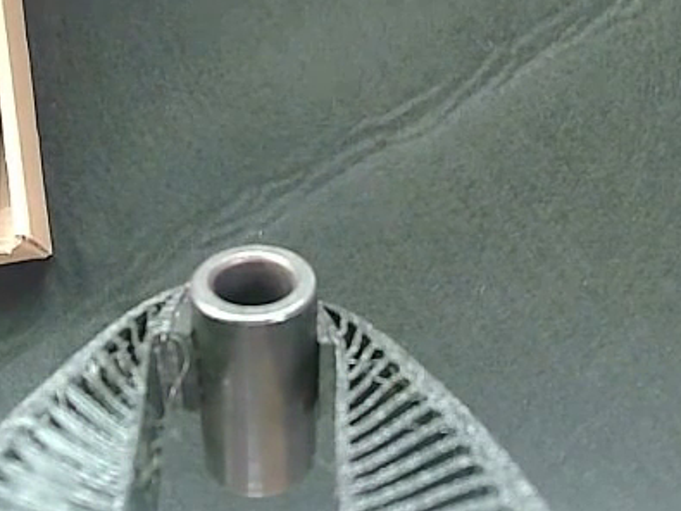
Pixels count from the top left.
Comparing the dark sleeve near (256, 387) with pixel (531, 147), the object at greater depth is pixel (531, 147).
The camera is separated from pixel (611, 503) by 32.2 centimeters.
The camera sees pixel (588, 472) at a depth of 32.3 centimeters.
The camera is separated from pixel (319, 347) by 12.5 centimeters.
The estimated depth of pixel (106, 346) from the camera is 11.2 centimeters.
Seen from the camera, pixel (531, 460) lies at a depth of 32.2 centimeters.
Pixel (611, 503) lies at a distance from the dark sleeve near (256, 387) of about 24.5 centimeters.
